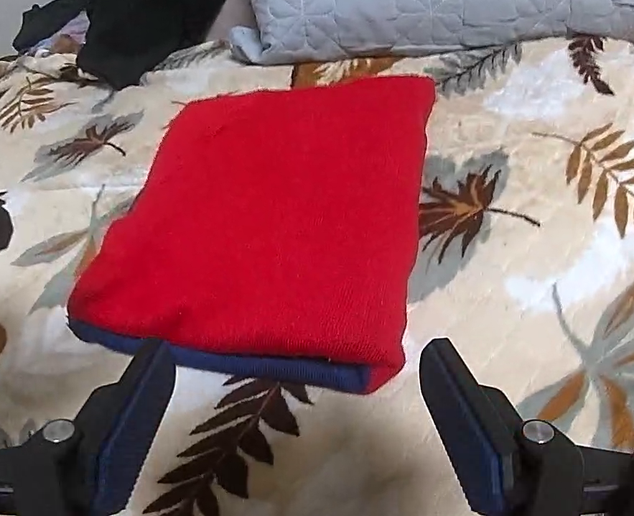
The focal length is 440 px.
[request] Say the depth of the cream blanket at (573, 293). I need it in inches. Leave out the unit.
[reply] 9
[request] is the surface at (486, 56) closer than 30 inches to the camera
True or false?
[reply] true
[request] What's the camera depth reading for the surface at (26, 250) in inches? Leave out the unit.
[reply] 13
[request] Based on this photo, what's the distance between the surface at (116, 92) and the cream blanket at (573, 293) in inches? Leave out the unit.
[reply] 23
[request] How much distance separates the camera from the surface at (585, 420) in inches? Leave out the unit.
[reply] 7
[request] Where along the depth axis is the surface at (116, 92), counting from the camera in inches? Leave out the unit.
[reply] 21
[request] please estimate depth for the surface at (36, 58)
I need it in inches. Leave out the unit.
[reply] 23
